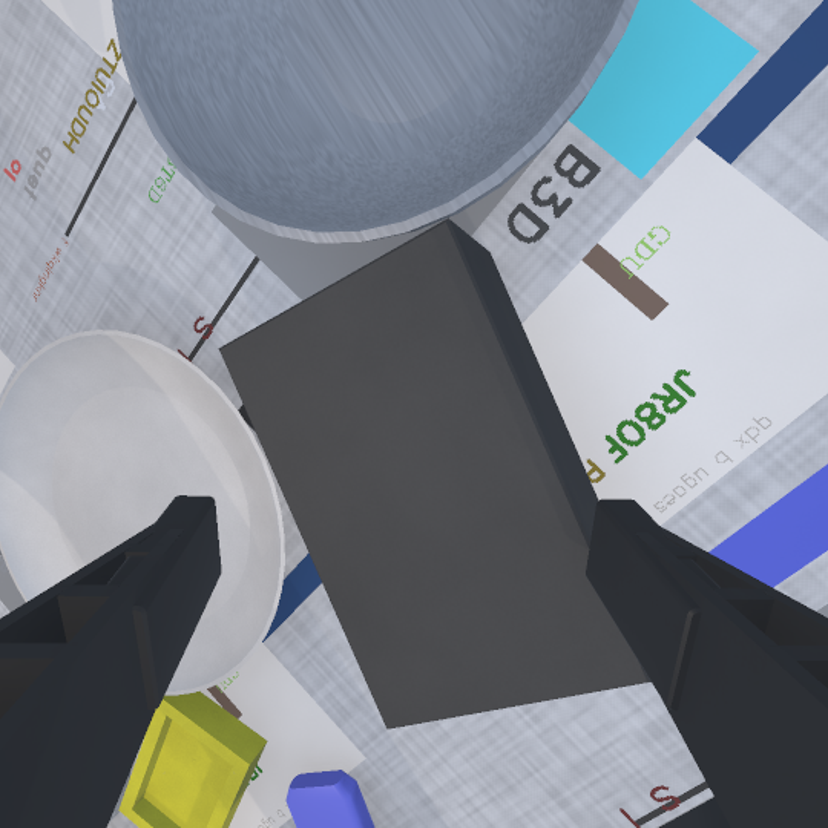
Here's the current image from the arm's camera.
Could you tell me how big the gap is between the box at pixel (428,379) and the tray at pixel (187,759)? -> 4.6 inches
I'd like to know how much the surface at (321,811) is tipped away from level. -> 0°
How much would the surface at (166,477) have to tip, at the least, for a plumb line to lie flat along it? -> 90°
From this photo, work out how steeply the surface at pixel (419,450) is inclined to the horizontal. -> 0°
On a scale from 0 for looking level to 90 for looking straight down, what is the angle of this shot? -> 71°
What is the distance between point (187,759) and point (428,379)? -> 9.9 inches
